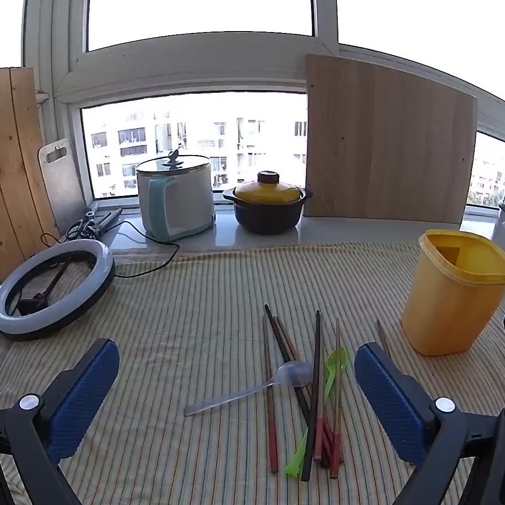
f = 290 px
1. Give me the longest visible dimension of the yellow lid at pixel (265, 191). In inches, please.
5.2
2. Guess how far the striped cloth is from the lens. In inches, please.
8.2
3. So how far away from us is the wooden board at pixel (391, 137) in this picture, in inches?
22.8
